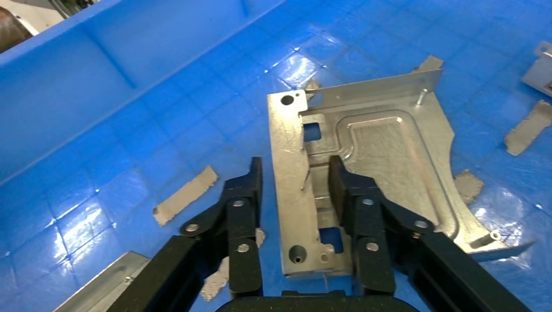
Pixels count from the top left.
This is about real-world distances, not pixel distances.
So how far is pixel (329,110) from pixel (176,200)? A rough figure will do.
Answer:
0.14 metres
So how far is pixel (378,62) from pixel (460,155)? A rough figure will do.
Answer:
0.11 metres
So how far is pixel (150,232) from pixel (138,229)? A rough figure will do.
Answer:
0.01 metres
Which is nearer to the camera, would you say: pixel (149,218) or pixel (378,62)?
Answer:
pixel (149,218)
